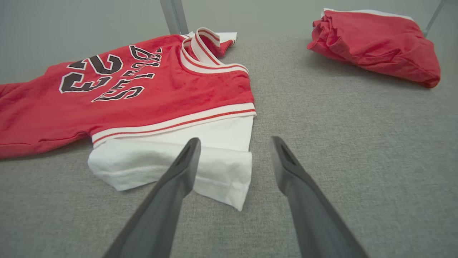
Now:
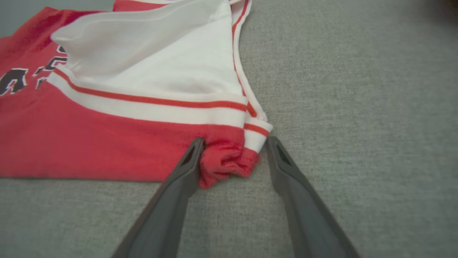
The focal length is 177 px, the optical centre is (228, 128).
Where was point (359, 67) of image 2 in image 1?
[267, 88]
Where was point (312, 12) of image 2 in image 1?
[249, 62]
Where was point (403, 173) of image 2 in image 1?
[280, 129]
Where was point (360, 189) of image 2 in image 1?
[261, 136]
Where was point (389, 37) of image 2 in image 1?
[285, 75]
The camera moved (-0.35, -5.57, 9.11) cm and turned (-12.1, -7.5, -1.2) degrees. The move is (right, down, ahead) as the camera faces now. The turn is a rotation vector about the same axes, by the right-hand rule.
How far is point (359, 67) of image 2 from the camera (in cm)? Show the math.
Same point in image 1: (267, 88)
Lens distortion: small
Without the rotation = (267, 88) rotated by (12.1, 7.5, 1.2) degrees = (298, 45)
Shift in x = 298 - 359 = -61 px
Pixels from centre = 298 - 228 = 70 px
Depth = (focal length · move right - pixels from centre · move ahead) / shift = (177 · (-0.35) - 70 · 9.11) / (-61) = (-61.95 - 637.7) / (-61) = -699.65 / (-61) = 11.5 cm
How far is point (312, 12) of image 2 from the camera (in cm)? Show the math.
Same point in image 1: (249, 62)
Lens distortion: small
Without the rotation = (249, 62) rotated by (12.1, 7.5, 1.2) degrees = (279, 13)
Shift in x = 279 - 312 = -33 px
Pixels from centre = 279 - 228 = 51 px
Depth = (focal length · move right - pixels from centre · move ahead) / shift = (177 · (-0.35) - 51 · 9.11) / (-33) = (-61.95 - 464.61) / (-33) = -526.56 / (-33) = 16.0 cm
